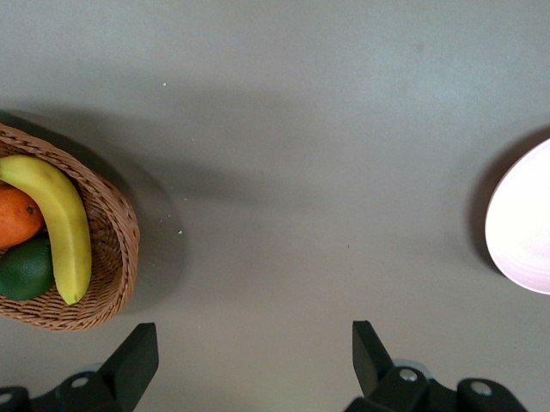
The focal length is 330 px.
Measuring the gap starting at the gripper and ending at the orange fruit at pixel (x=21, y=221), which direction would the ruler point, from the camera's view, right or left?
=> left
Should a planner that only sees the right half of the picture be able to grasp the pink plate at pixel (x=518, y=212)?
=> yes
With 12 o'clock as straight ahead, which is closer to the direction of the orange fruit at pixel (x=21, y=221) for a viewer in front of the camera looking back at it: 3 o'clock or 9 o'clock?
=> 3 o'clock
